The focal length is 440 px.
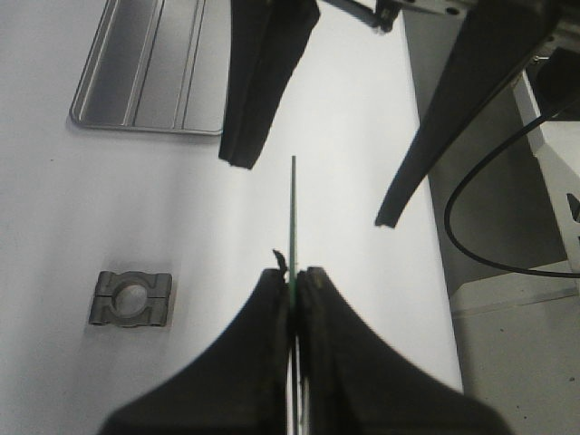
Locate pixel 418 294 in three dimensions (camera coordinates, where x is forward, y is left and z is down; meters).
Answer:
(0.354, -0.101, 0.077)

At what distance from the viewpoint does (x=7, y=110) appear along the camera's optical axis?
410 mm

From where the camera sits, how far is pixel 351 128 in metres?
0.429

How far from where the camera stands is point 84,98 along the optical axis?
0.419 m

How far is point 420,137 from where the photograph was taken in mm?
132

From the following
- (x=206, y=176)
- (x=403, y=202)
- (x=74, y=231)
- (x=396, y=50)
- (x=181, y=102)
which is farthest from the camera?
(x=396, y=50)

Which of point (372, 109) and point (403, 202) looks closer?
point (403, 202)

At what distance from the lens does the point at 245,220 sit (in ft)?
1.229

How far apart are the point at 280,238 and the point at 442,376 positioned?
15.9cm

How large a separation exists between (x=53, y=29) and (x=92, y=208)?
0.727ft

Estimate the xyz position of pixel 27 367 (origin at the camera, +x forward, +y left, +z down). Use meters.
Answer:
(0.308, 0.181, 0.117)

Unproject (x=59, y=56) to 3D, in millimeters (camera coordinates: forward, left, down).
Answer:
(445, 230, -140)

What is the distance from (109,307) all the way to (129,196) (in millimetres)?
98

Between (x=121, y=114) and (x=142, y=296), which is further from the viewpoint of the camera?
(x=121, y=114)

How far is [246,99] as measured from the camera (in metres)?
0.144

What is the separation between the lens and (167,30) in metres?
0.471

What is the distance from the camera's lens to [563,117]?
445mm

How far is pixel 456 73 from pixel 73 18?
1.537 ft

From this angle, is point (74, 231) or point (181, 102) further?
point (181, 102)

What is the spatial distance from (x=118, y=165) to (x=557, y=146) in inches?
16.05

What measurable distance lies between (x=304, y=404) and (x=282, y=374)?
0.079 ft

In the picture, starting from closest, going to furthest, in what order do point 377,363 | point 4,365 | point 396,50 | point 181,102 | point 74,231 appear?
1. point 377,363
2. point 4,365
3. point 74,231
4. point 181,102
5. point 396,50

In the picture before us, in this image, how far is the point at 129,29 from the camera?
1.536 ft
